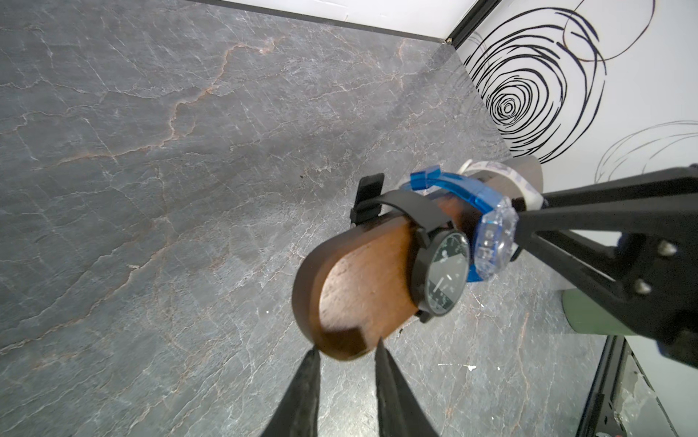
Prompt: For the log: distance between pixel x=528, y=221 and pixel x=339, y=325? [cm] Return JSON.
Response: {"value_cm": 13.2}

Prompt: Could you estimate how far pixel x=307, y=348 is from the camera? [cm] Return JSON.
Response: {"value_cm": 22.7}

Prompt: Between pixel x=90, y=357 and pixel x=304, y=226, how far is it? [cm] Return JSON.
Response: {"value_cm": 17.9}

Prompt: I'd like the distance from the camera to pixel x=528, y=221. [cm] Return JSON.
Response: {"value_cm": 14.9}

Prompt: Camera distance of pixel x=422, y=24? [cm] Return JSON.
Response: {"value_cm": 54.8}

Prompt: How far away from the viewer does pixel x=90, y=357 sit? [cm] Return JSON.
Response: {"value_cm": 16.1}

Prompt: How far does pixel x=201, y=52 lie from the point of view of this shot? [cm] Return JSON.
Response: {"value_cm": 26.9}

